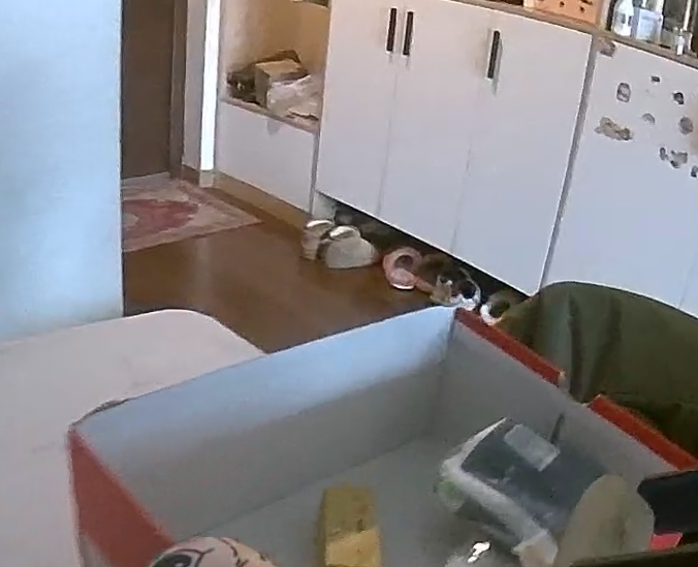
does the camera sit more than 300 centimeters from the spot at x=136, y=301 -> Nope
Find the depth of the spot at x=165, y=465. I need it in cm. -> 40.2 centimeters
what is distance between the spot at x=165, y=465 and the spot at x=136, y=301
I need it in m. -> 2.001 meters
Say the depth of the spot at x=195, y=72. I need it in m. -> 3.135 meters
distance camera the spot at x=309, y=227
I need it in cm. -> 273.2 centimeters
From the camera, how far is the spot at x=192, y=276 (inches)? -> 99.5 inches
